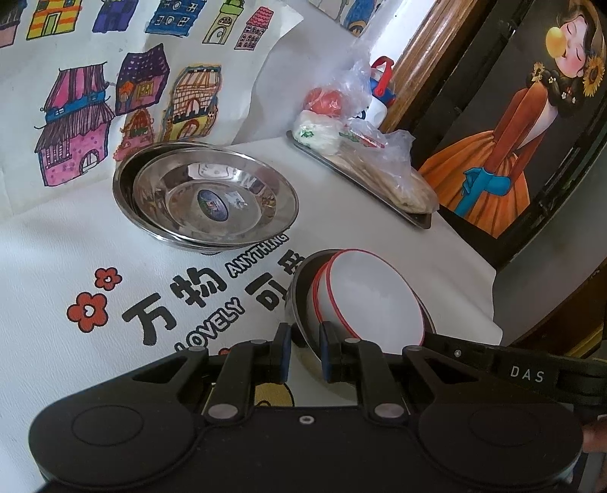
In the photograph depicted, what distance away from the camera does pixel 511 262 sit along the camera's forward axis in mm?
1400

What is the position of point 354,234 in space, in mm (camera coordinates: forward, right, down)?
(361, 63, -35)

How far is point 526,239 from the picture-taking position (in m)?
1.266

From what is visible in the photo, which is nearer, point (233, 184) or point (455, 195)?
point (233, 184)

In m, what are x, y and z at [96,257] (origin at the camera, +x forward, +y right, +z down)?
(0.176, -0.162, -0.003)

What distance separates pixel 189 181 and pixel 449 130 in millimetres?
817

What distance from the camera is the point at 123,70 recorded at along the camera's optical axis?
6.39 inches

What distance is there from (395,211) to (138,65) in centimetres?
43.2

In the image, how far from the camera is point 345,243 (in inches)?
13.33

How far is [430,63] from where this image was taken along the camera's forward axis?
18.10 inches

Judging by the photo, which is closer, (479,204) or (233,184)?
(233,184)

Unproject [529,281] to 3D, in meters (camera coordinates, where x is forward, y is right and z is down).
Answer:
(1.122, 1.153, 0.102)

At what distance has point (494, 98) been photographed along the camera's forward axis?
646 mm

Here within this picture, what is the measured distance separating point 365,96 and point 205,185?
36.5cm

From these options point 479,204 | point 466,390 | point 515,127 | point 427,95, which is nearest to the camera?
point 466,390

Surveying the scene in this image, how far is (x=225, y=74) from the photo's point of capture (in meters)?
0.276

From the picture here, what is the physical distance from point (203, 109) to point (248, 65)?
3.31 inches

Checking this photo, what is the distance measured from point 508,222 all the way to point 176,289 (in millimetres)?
1325

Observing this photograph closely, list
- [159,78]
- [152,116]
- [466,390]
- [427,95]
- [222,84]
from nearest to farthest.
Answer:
[466,390] < [159,78] < [152,116] < [222,84] < [427,95]

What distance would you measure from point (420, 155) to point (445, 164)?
106 millimetres

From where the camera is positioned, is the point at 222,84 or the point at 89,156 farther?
the point at 222,84

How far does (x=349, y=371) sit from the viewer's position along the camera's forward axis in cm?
9.9

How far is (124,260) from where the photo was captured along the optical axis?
18.8 centimetres
